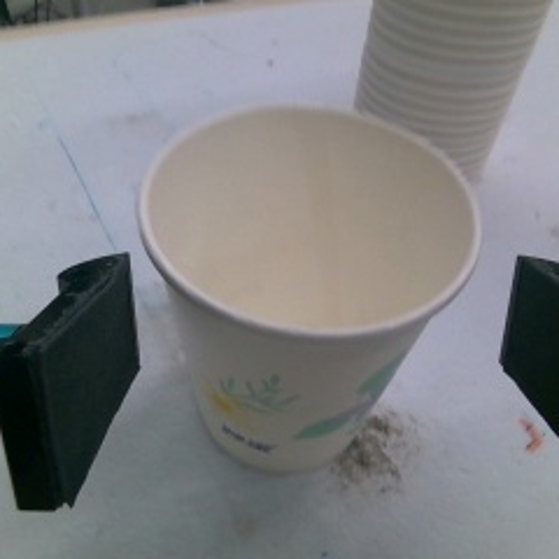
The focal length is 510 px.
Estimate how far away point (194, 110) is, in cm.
28.5
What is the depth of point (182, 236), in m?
0.10
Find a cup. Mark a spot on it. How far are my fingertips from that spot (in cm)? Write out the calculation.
Where the fingertips would meet: at (318, 312), depth ≈ 11.4 cm
Cup: at (448, 47), depth ≈ 19.7 cm
Forward = object depth − fingertip depth = 19.7 − 11.4 = 8.3 cm
Right of the fingertips ≈ 5.8 cm
Down from the fingertips ≈ -9.8 cm
Distance = √(forward² + right² + down²) = √(8.3² + 5.8² + (-9.8)²) = 14.1 cm
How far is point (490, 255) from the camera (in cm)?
21.8
